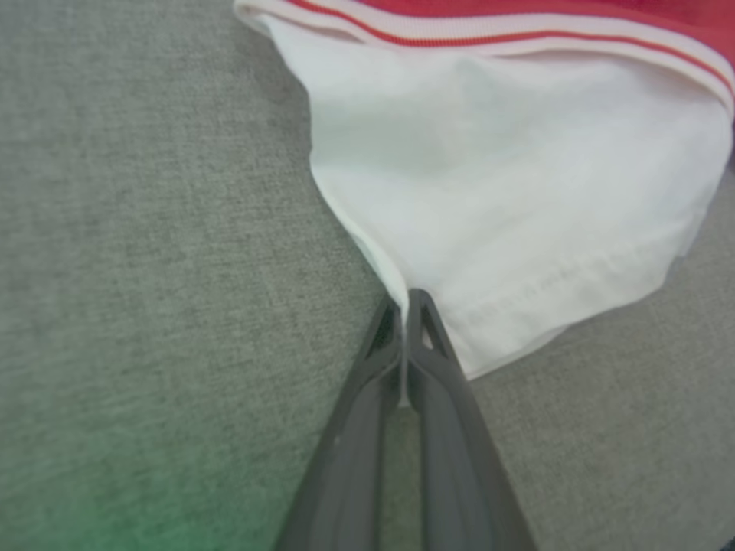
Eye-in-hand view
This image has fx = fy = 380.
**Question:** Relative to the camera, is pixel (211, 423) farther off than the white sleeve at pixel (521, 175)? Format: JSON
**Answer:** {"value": false}

